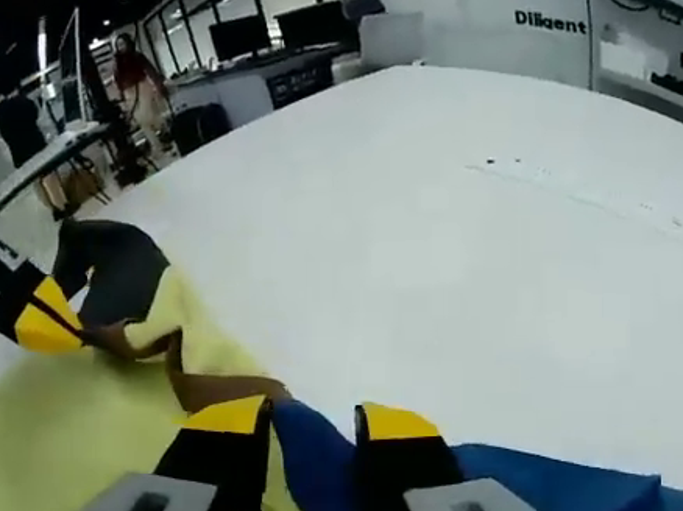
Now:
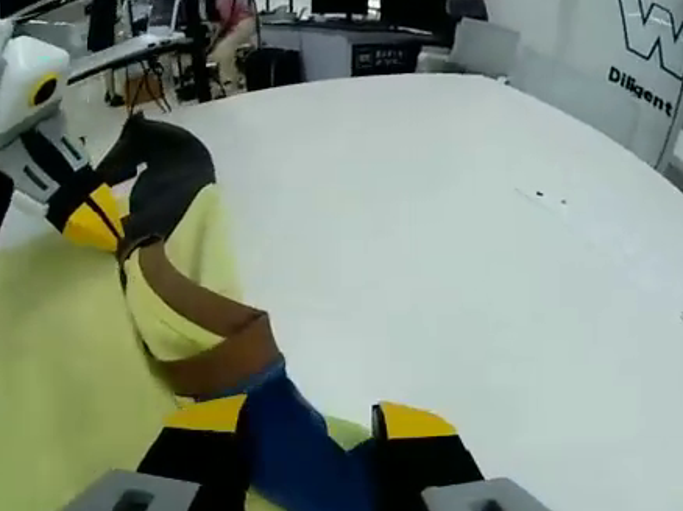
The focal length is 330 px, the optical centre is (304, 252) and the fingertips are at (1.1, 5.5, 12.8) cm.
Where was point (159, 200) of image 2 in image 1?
[120, 300]
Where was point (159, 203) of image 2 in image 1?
[122, 303]
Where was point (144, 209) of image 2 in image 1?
[107, 314]
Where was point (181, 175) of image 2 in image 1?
[135, 268]
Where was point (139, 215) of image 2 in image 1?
[104, 322]
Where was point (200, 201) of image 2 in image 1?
[165, 289]
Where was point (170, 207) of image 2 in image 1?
[135, 304]
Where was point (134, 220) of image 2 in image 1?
[102, 328]
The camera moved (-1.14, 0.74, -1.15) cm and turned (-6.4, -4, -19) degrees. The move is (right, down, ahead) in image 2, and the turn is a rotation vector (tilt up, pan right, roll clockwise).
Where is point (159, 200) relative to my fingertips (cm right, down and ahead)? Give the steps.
In image 1: (120, 300)
Lens distortion: too large to triangulate
Depth by eye ≈ 26.9 cm
Right of the camera ≈ -12.7 cm
Down from the camera ≈ -4.6 cm
Offset = (right, down, depth) - fingertips = (-12.7, -4.6, 26.9) - (1.1, 5.5, 12.8) = (-13.8, -10.1, 14.1) cm
Between the fingers? no
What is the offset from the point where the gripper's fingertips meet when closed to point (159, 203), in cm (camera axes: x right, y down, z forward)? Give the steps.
In image 1: (122, 303)
Lens distortion: too large to triangulate
Depth by eye ≈ 26.4 cm
Right of the camera ≈ -12.5 cm
Down from the camera ≈ -4.3 cm
Offset = (right, down, depth) - fingertips = (-12.5, -4.3, 26.4) - (1.1, 5.5, 12.8) = (-13.6, -9.8, 13.6) cm
Between the fingers? no
